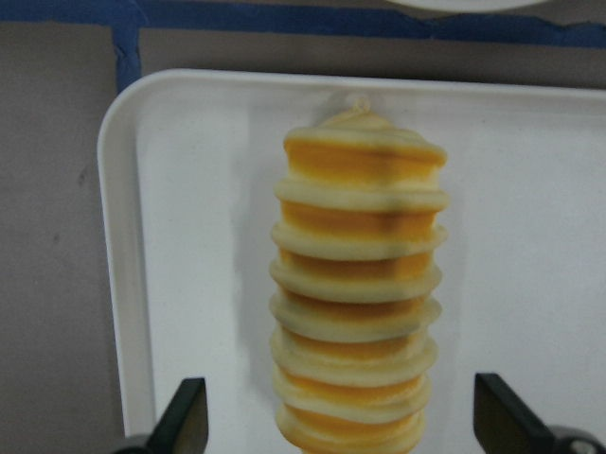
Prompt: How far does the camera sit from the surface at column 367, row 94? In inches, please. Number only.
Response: 7

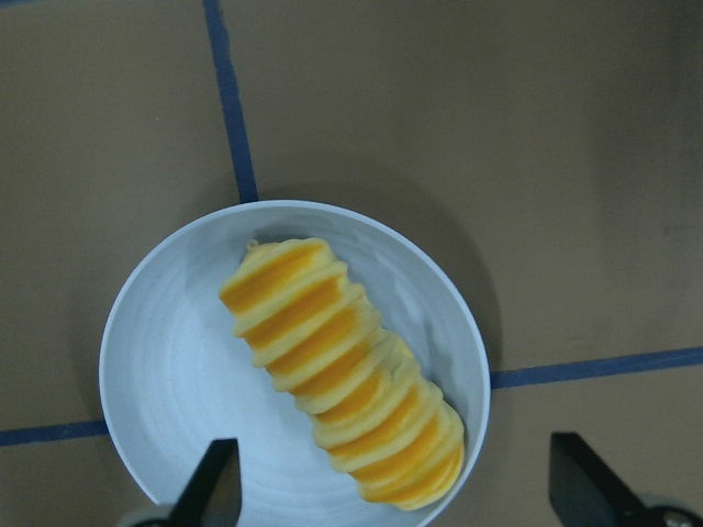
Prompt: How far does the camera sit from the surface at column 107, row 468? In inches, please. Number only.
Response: 12

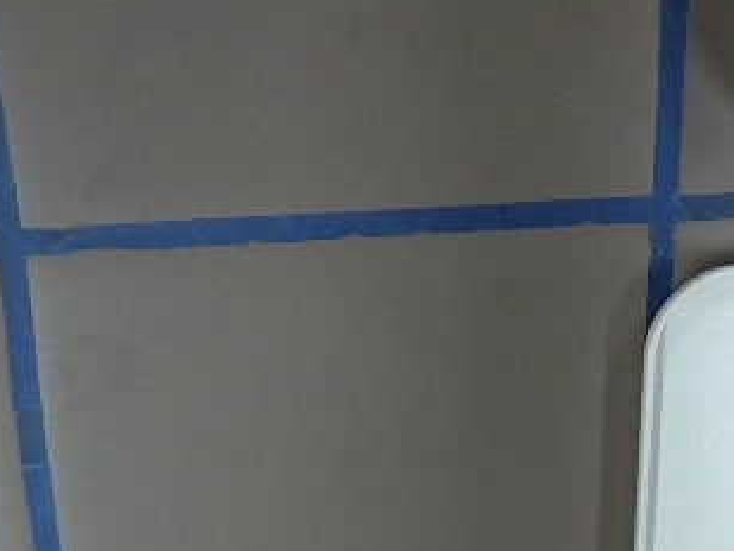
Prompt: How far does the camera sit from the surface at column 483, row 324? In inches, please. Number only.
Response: 16

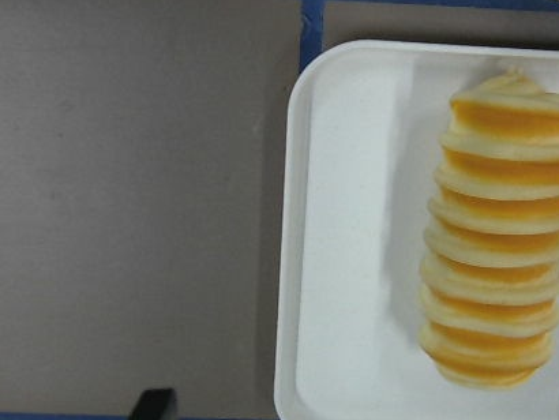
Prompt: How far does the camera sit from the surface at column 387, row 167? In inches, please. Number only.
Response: 12

